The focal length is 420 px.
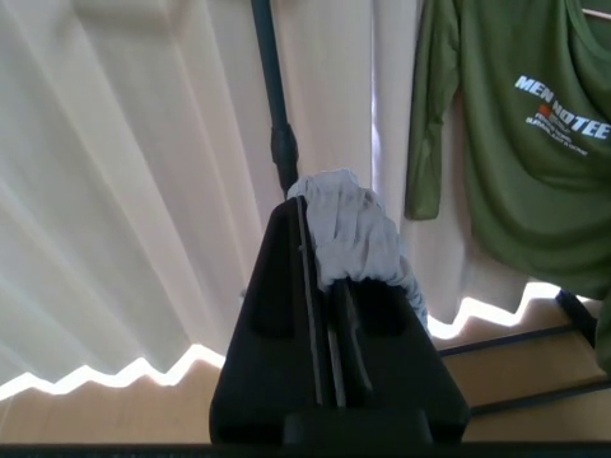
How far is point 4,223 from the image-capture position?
2.518ft

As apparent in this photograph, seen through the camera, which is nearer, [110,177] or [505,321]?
[110,177]

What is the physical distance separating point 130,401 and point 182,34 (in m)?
1.091

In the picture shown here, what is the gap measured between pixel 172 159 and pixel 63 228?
27.3 cm

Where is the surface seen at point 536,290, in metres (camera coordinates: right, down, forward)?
(0.677, 0.182, 1.268)

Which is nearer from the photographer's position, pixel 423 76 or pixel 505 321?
pixel 423 76

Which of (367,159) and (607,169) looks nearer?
(607,169)

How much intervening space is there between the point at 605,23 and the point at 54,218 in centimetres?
90.7

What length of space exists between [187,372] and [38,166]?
0.818 meters

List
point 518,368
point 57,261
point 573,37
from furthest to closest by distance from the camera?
point 518,368
point 57,261
point 573,37

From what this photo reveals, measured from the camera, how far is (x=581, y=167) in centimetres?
63.2

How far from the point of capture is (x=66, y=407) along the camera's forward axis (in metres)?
1.244

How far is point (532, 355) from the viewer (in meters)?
1.190

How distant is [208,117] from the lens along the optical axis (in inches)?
28.07

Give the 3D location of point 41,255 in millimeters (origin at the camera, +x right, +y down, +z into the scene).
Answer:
(-554, 55, 838)

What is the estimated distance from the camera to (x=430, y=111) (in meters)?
0.752

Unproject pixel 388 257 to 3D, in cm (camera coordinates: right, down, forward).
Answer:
(1.9, 0.6, 9.6)

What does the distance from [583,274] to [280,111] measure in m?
0.603

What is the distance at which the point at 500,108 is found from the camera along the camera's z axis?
26.30 inches

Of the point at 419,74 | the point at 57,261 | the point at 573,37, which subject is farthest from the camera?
the point at 57,261

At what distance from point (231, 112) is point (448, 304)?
846 mm

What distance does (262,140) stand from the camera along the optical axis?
743 mm

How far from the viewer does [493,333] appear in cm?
124.1
